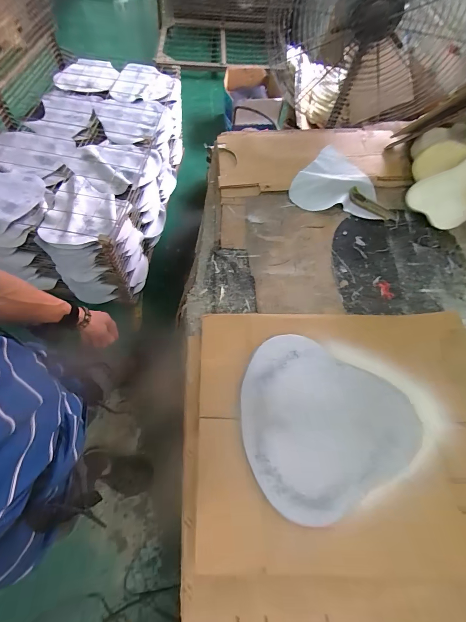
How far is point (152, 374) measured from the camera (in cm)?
133.2

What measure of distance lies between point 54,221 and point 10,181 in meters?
0.262

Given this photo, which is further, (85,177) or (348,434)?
(85,177)

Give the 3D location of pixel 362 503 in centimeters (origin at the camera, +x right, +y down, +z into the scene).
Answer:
(22.5, 33.9, 59.9)

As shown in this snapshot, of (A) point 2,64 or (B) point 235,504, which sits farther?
(A) point 2,64

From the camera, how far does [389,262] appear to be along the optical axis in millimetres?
844

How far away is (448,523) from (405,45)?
1300mm

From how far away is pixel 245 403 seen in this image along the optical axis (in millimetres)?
656

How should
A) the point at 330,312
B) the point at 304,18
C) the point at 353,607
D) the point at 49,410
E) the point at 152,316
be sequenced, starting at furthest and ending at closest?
the point at 152,316 > the point at 304,18 > the point at 330,312 > the point at 353,607 > the point at 49,410

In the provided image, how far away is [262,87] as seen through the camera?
2.109 m

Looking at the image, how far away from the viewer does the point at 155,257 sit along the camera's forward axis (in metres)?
1.718

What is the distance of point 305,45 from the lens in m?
1.007

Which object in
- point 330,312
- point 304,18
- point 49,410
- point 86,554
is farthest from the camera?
point 86,554

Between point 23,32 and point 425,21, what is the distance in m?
1.884

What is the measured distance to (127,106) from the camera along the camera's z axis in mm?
1324

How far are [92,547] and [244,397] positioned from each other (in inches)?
36.22

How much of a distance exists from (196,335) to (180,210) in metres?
1.411

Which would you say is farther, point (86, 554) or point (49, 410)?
point (86, 554)

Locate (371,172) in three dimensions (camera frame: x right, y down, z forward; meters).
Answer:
(0.420, -0.441, 0.933)

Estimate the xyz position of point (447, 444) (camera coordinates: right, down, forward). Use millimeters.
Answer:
(418, 257, 669)

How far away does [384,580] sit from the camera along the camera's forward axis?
0.571m

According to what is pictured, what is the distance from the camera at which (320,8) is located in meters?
0.902

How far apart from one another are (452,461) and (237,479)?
16.51 inches
